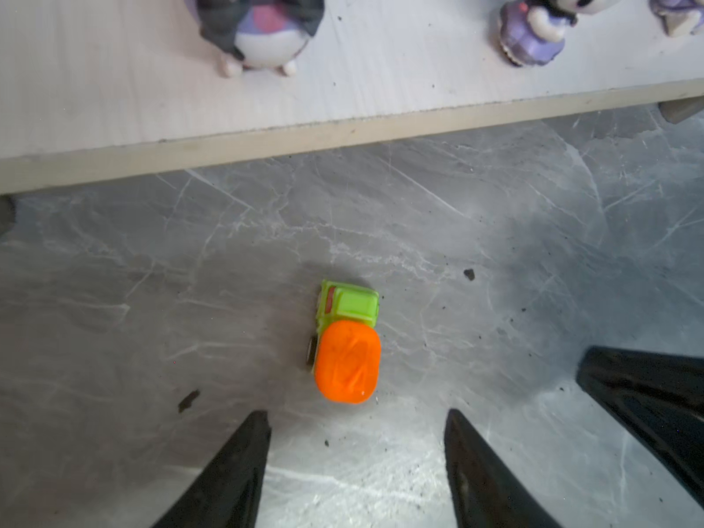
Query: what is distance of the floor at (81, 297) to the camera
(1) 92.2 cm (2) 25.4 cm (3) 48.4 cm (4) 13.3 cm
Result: 4
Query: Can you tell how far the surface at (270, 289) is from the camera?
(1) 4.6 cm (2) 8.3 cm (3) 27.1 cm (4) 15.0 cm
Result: 4
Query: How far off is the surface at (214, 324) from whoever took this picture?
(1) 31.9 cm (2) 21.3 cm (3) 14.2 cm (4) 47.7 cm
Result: 3
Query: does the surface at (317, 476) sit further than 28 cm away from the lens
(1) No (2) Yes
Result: 1
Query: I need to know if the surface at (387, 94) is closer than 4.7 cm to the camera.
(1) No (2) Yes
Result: 1
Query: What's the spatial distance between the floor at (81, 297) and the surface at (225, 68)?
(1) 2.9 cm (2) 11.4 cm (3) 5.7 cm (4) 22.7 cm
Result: 2
